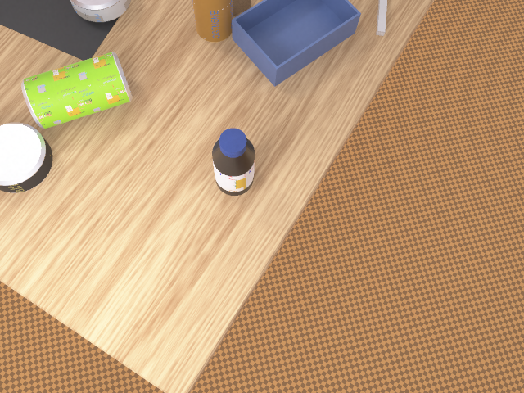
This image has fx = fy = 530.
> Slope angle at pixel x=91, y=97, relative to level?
56°
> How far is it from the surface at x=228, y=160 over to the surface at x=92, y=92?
20.4 cm
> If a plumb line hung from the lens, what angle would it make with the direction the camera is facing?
20°
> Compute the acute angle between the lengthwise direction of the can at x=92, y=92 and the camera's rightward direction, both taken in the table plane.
22°
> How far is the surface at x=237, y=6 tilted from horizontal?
90°
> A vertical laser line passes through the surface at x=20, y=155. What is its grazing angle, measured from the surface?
90°
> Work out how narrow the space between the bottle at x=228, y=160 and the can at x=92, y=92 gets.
14.2 cm
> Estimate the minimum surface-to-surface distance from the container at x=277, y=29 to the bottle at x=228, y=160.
12.1 cm
